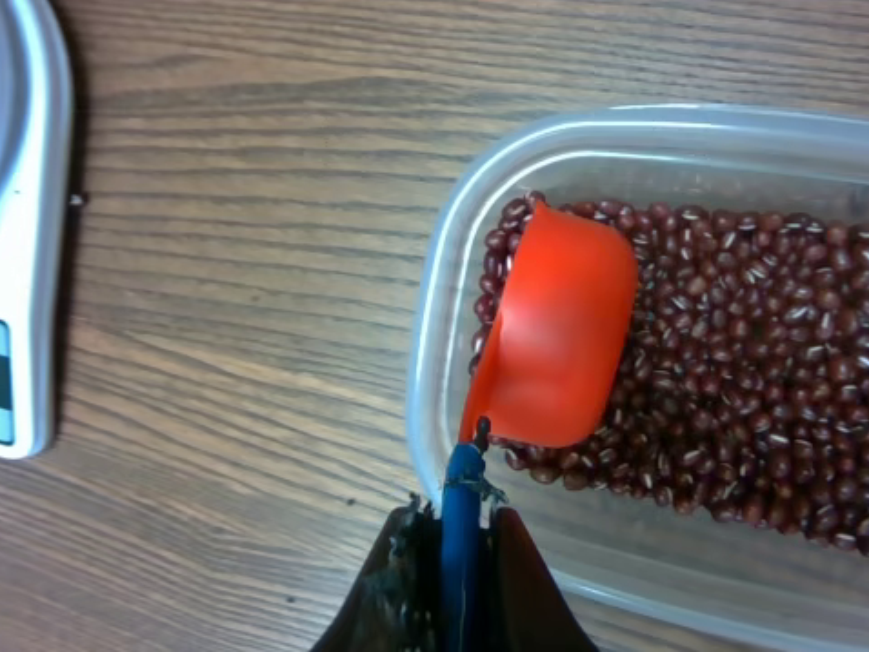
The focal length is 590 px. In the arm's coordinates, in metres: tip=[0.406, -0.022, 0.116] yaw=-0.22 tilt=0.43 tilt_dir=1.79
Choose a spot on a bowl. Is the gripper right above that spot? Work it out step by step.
Bowl: at (729, 580)
Going straight down, the gripper lands at: (472, 539)
Error right in the image ≈ 0.066 m
Error up in the image ≈ -0.059 m
Image right, in the arm's axes = (cos(yaw), sin(yaw)) = (cos(-0.22), sin(-0.22)) = (0.976, -0.218)
Image up, in the arm's axes = (-sin(yaw), cos(yaw)) = (0.218, 0.976)
Move = error right · image right + error up · image up = 0.066 · (0.976, -0.218) + (-0.059) · (0.218, 0.976) = (0.052, -0.072) m
Goal = tip + move = (0.406, -0.022) + (0.052, -0.072) = (0.458, -0.094) m
Distance to move = √(0.052² + (-0.072)²) = 0.089 m
Lined up (within 0.02 m)? 0.089 ≥ 0.02, so no
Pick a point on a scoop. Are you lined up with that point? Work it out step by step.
Scoop: at (553, 349)
Going straight down, the gripper lands at: (472, 539)
Error right in the image ≈ 0.010 m
Error up in the image ≈ 0.026 m
Image right, in the arm's axes = (cos(yaw), sin(yaw)) = (cos(-0.22), sin(-0.22)) = (0.976, -0.218)
Image up, in the arm's axes = (-sin(yaw), cos(yaw)) = (0.218, 0.976)
Move = error right · image right + error up · image up = 0.010 · (0.976, -0.218) + 0.026 · (0.218, 0.976) = (0.015, 0.023) m
Goal = tip + move = (0.406, -0.022) + (0.015, 0.023) = (0.421, 0.001) m
Distance to move = √(0.015² + 0.023²) = 0.027 m
Lined up (within 0.02 m)? 0.027 ≥ 0.02, so no
